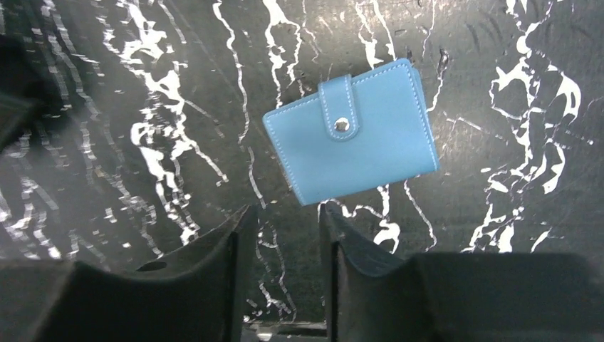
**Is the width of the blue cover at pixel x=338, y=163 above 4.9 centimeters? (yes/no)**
Yes

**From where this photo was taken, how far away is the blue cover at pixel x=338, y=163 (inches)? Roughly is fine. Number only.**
9

